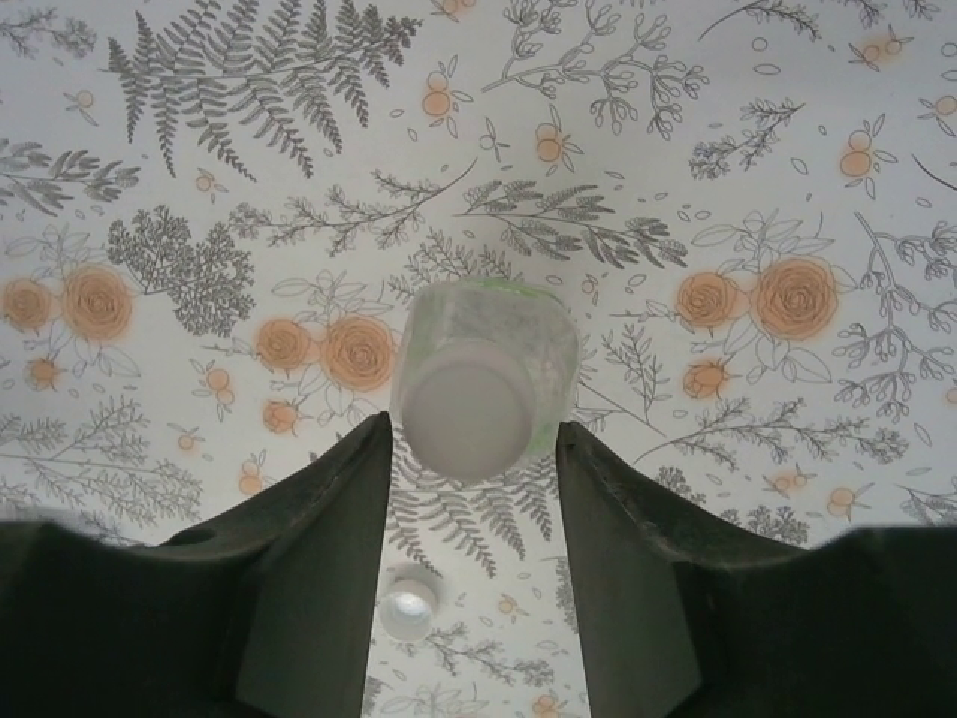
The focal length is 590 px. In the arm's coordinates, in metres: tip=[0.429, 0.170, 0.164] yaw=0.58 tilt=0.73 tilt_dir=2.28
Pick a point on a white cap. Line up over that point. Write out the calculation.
White cap: pixel (470, 422)
Spot straight below the gripper: (474, 432)
Gap right in the image ≈ 0.000 m
Gap up in the image ≈ 0.004 m
Image right, in the arm's axes = (cos(yaw), sin(yaw)) = (cos(0.58), sin(0.58)) = (0.836, 0.548)
Image up, in the arm's axes = (-sin(yaw), cos(yaw)) = (-0.548, 0.836)
Move = gap right * image right + gap up * image up = 0.000 * (0.836, 0.548) + 0.004 * (-0.548, 0.836) = (-0.002, 0.003) m
Target = tip + move = (0.429, 0.170) + (-0.002, 0.003) = (0.427, 0.173) m
Distance to move = sqrt((-0.002)^2 + 0.003^2) = 0.004 m
Already lined up (within 0.02 m)? 0.004 < 0.02, so yes
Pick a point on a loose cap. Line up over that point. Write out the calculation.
Loose cap: pixel (407, 606)
Spot straight below the gripper: (474, 432)
Gap right in the image ≈ -0.059 m
Gap up in the image ≈ -0.147 m
Image right, in the arm's axes = (cos(yaw), sin(yaw)) = (cos(0.58), sin(0.58)) = (0.836, 0.548)
Image up, in the arm's axes = (-sin(yaw), cos(yaw)) = (-0.548, 0.836)
Move = gap right * image right + gap up * image up = -0.059 * (0.836, 0.548) + (-0.147) * (-0.548, 0.836) = (0.031, -0.155) m
Target = tip + move = (0.429, 0.170) + (0.031, -0.155) = (0.460, 0.015) m
Distance to move = sqrt(0.031^2 + (-0.155)^2) = 0.158 m
Already lined up (within 0.02 m)? 0.158 >= 0.02, so no
